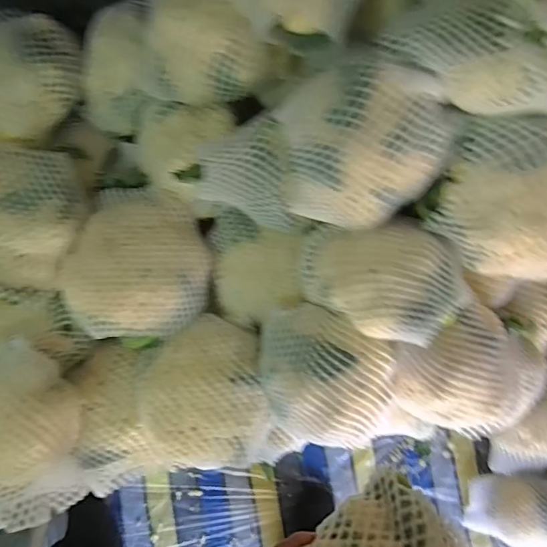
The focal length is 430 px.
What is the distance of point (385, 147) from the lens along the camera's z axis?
0.501 metres

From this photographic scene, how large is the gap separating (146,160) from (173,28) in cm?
22.0

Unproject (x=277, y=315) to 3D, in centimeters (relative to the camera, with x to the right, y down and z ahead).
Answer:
(0.7, 6.3, 65.0)

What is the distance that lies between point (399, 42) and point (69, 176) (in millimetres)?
487

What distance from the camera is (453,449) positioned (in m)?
0.956

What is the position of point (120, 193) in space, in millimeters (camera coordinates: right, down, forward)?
(-241, -125, 673)

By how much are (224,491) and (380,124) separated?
0.802 metres

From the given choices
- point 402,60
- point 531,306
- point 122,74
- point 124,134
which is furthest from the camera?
point 531,306

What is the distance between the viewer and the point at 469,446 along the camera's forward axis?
37.41 inches

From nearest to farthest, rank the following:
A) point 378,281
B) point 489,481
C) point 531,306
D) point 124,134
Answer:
point 378,281 → point 124,134 → point 531,306 → point 489,481

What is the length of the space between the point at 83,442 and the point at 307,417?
0.332 metres

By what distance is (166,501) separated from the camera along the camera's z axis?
911mm

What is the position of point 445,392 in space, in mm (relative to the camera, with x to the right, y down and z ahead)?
(241, 166, 602)

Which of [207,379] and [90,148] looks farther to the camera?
[90,148]

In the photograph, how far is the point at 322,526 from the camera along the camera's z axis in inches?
16.59

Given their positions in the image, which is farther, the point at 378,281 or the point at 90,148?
the point at 90,148

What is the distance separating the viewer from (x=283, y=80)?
23.91 inches

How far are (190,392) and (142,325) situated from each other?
4.81 inches

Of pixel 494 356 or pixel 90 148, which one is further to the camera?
pixel 90 148

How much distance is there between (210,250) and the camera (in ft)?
2.271

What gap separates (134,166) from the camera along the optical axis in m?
0.708

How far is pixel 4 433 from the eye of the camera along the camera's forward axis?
1.783 ft

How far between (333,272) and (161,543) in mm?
712
